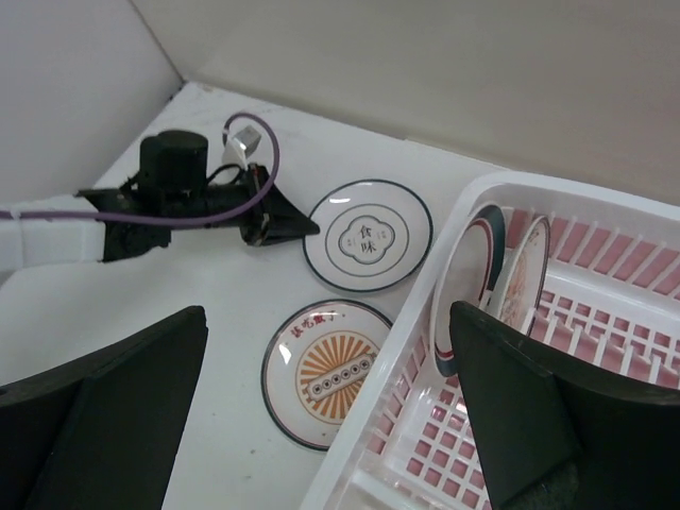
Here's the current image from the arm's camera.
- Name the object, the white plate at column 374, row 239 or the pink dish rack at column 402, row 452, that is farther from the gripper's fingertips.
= white plate
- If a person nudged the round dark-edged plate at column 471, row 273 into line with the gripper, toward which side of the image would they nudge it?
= left
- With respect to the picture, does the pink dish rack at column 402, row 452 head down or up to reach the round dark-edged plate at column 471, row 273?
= up
